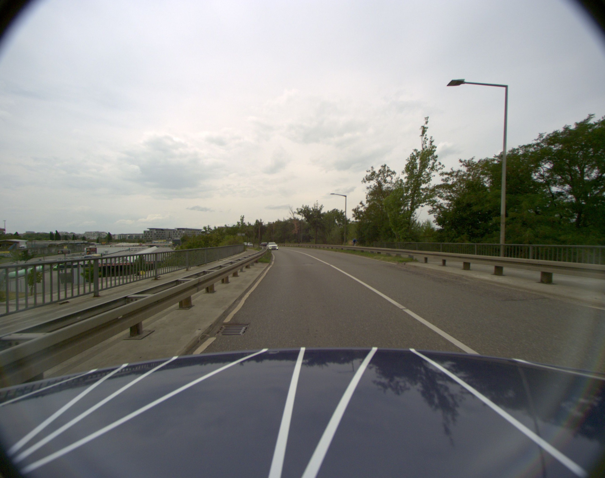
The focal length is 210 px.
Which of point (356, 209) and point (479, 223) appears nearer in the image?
point (479, 223)

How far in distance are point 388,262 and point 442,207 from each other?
45.4 ft

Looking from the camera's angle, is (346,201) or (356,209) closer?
(356,209)

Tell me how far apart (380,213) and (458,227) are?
26.3ft

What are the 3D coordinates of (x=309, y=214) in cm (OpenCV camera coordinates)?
(100, -475, 3818)

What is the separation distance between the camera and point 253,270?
36.4 feet

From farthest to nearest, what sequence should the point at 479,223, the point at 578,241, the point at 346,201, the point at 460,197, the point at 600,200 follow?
1. the point at 346,201
2. the point at 460,197
3. the point at 479,223
4. the point at 600,200
5. the point at 578,241

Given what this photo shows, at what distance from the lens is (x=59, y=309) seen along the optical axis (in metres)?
4.75

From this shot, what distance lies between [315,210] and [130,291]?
3491 cm

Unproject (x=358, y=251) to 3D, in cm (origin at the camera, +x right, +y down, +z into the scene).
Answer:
(507, 97, 1956)

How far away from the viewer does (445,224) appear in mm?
17944

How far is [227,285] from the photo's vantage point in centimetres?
743

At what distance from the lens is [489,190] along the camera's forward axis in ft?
41.6

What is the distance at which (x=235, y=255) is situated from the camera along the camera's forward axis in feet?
70.3

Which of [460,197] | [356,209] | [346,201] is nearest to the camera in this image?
[460,197]

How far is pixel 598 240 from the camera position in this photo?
30.0ft

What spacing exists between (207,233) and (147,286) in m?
56.0

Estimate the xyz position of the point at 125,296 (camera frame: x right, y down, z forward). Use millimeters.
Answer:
(-5028, 1560, 6003)

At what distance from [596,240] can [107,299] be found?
16.2m

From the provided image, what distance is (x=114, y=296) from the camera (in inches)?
238

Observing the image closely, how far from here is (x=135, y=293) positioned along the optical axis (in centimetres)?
626

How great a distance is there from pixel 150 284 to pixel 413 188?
63.5 feet

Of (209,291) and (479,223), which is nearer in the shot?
(209,291)
